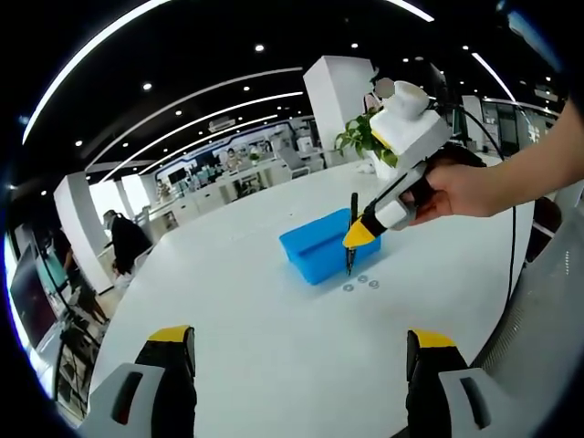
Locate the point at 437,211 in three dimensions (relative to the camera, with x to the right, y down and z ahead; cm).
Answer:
(16.9, -3.1, 19.8)

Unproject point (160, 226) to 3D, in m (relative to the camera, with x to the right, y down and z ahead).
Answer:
(-2.553, -0.165, 2.763)

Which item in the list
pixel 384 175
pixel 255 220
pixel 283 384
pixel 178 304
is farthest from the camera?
pixel 384 175

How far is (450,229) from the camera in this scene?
0.331m

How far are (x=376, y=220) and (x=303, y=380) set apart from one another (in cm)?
19.7

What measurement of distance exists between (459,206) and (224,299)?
15.64 inches

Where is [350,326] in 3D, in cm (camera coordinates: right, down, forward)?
(6.3, 11.8, 22.6)

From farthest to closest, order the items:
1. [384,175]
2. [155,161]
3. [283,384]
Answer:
[155,161] → [384,175] → [283,384]

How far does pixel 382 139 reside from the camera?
0.161m

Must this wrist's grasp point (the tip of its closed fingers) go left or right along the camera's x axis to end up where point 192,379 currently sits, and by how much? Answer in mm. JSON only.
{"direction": "left", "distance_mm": 55}

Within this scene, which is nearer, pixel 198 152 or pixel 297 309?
pixel 297 309

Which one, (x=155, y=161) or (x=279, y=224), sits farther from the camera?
(x=155, y=161)

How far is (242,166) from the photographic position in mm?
4037

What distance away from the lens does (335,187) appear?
0.768m

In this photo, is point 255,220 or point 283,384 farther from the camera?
point 255,220

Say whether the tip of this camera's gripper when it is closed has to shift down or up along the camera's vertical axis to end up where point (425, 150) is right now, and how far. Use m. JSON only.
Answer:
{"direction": "up", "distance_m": 0.138}

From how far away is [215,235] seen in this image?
0.646 meters

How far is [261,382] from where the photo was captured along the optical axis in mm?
178

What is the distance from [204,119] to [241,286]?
4650 mm

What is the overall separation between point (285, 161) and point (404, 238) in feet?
7.172

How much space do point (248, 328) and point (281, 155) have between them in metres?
2.320

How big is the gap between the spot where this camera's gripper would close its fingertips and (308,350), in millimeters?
126

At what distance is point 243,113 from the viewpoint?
4138mm

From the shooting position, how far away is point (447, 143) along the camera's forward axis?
14.8 cm

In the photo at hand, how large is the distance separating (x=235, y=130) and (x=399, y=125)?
17.756 ft

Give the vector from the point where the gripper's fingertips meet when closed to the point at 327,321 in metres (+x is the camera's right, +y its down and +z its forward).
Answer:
(0.030, 0.058, 0.128)

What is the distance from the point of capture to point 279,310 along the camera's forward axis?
11.10 inches
